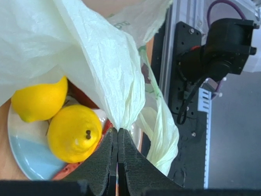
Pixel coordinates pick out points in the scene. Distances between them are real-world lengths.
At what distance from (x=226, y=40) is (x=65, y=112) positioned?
0.27 m

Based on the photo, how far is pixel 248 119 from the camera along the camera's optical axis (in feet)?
2.04

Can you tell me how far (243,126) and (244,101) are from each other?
0.204ft

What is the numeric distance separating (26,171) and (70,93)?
4.61 inches

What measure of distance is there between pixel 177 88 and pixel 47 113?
27.6 centimetres

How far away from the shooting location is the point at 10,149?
0.33m

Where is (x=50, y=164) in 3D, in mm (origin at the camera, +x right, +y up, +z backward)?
(-111, -92, -345)

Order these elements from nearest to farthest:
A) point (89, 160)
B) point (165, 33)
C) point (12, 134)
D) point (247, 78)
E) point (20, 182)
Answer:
point (20, 182)
point (89, 160)
point (12, 134)
point (165, 33)
point (247, 78)

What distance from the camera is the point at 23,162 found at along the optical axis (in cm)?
32.5

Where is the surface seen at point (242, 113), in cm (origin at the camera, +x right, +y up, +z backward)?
(26.5, -3.8, -61.1)

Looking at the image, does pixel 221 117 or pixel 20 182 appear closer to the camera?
pixel 20 182

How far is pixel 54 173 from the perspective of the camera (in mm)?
345

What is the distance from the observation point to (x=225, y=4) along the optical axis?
0.66m

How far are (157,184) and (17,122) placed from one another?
0.976ft

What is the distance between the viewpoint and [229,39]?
40.3cm

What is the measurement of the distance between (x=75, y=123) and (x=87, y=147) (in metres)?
0.03

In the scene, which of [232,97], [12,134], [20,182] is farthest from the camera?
[232,97]

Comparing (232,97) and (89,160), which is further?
(232,97)

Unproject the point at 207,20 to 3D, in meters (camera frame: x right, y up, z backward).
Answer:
(0.177, 0.180, -0.600)

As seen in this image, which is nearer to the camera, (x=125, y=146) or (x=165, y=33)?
(x=125, y=146)

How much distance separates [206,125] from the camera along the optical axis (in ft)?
1.75

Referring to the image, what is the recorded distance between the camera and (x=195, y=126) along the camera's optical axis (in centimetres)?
51.4

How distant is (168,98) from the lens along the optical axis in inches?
19.39
